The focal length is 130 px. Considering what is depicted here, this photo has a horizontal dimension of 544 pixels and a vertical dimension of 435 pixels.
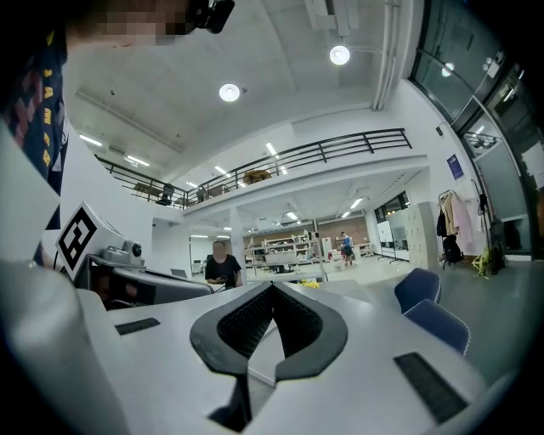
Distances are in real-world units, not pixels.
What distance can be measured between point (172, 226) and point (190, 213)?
1.177 metres

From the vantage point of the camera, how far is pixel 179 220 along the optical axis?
159.96 inches

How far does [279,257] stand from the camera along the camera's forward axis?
9.970 feet

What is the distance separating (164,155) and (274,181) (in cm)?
557.5

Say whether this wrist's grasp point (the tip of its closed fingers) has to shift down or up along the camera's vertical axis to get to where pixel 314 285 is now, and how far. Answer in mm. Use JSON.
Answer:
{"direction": "down", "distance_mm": 318}

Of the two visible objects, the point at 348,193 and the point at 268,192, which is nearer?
the point at 268,192

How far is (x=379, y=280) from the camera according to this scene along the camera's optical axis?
2.641 m

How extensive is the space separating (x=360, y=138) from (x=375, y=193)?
2.460 metres

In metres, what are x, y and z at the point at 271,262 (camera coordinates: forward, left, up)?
(3.042, 0.030, -1.048)

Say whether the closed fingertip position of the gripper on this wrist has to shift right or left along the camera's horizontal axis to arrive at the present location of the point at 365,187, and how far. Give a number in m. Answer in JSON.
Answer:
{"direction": "right", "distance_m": 3.007}

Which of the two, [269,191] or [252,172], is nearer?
[269,191]

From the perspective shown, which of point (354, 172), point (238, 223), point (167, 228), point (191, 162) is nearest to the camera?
point (354, 172)

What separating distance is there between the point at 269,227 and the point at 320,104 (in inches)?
159.36

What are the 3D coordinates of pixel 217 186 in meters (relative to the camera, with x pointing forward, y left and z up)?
(4.107, 1.900, 1.122)

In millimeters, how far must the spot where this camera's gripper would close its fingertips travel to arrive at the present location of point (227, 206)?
3663

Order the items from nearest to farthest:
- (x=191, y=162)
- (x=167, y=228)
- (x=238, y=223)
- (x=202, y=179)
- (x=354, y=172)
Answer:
(x=354, y=172)
(x=238, y=223)
(x=167, y=228)
(x=191, y=162)
(x=202, y=179)

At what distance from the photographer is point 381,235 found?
474.8 cm

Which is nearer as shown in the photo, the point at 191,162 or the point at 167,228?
the point at 167,228

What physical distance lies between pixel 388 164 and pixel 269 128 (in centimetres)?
369.6

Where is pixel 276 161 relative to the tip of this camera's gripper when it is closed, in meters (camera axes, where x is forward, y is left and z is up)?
(3.352, -0.117, 1.687)

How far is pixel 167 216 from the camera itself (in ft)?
12.072

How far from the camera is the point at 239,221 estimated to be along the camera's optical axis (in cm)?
341.6

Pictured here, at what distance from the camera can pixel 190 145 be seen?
429.2 centimetres

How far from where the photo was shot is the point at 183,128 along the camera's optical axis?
3600mm

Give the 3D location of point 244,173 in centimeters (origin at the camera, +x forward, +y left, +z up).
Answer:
(391.1, 90.7, 145.6)

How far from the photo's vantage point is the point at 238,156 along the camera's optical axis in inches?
220.67

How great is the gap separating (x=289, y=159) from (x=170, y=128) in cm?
466.1
